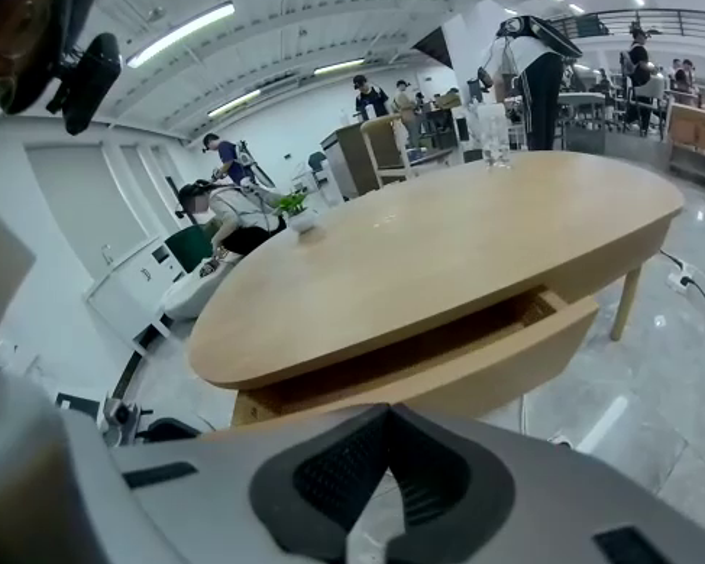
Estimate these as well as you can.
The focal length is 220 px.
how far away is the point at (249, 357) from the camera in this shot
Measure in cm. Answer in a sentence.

From the lens, the point at (249, 357) is about 21.5 centimetres away.

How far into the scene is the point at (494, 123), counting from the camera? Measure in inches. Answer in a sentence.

The point at (494, 123) sits 14.6 inches from the camera.

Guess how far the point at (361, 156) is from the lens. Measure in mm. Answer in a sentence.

The camera is separated from the point at (361, 156) by 1675 millimetres.

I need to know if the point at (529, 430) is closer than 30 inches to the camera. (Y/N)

Y.

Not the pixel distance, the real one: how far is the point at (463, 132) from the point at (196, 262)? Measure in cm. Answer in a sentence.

The estimated distance from the point at (196, 262) to the point at (463, 132) is 479.1 centimetres.

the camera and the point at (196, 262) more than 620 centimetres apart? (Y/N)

N.

